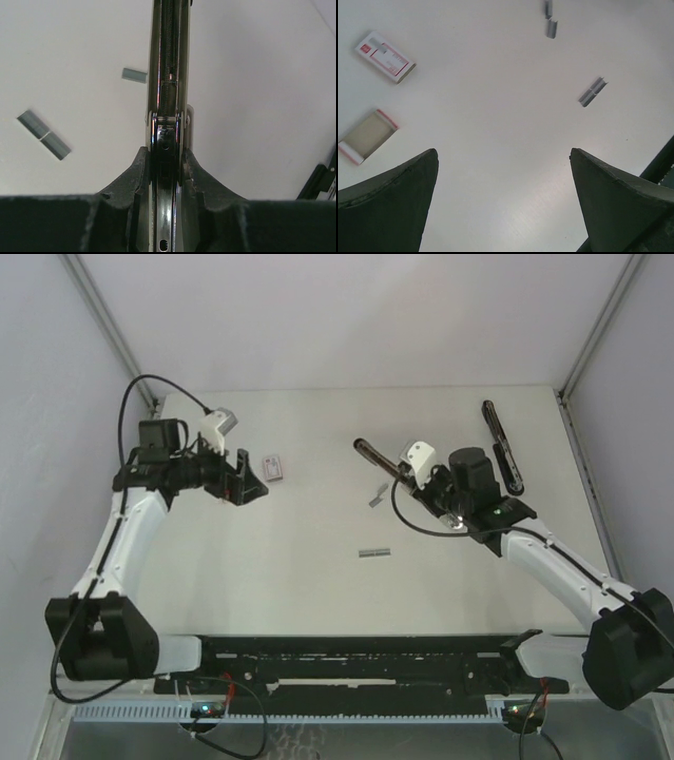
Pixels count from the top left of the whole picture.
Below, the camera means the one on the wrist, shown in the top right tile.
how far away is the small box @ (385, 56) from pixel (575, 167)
11.6 in
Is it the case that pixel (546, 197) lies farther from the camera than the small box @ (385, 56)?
Yes
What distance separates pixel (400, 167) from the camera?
4.2 in
